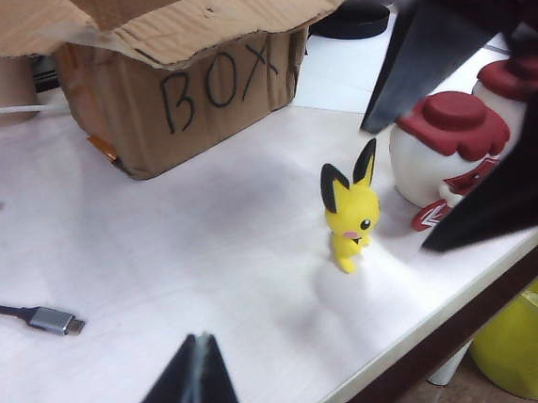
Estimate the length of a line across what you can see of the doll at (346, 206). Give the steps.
True size: about 3.1 cm
Opposite edges: (325, 208), (379, 205)
Apparent size = sqrt((379 - 325)^2 + (208 - 205)^2) = 54 px
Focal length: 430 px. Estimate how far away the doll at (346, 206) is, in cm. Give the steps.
Distance from the camera = focal length * true size / apparent size = 430 * 3.1 / 54 = 24.7 cm
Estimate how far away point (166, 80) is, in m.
0.301
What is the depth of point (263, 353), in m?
0.217
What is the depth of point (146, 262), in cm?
26.8
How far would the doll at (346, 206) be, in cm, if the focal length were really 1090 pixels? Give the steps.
Distance from the camera = focal length * true size / apparent size = 1090 * 3.1 / 54 = 62.6 cm
